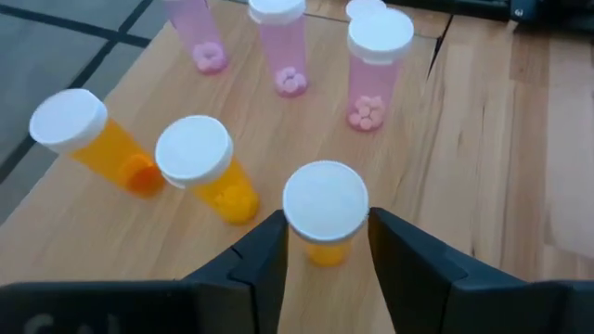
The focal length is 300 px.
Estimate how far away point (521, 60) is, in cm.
36.9
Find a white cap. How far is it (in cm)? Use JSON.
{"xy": [325, 193], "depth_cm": 9.3}
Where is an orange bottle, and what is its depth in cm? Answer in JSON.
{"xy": [200, 167], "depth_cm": 10.1}
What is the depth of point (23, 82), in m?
1.571
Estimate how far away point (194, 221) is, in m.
0.157
